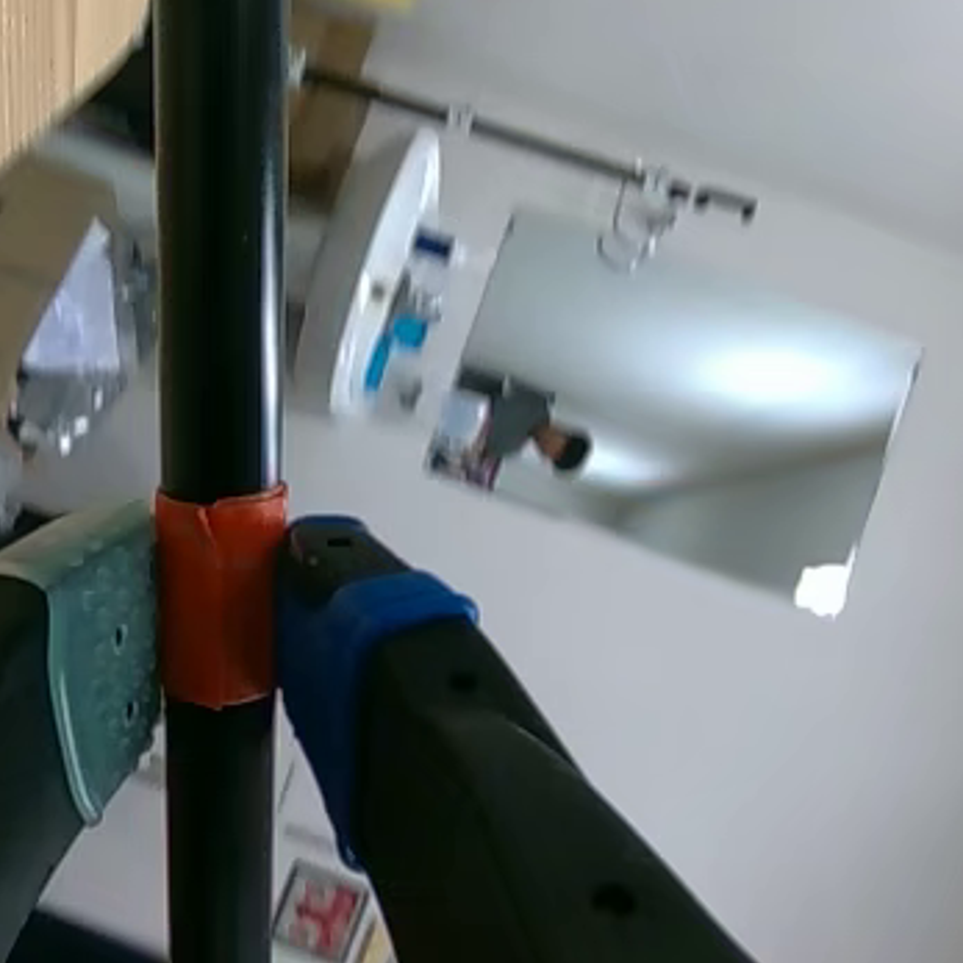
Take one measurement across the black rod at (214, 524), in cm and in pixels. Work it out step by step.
True size ~ 1.3 cm
Edge pixels: (156, 524), (281, 524)
Size in the image = 281 - 156 = 125 px
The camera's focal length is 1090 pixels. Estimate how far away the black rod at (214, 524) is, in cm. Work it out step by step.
Depth = focal length * true size / size in the image = 1090 * 1.3 / 125 = 11.3 cm
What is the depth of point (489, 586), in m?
2.266
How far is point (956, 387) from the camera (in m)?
2.234
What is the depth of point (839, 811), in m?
2.200
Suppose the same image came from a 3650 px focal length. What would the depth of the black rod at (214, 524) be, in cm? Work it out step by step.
Depth = focal length * true size / size in the image = 3650 * 1.3 / 125 = 38.0 cm
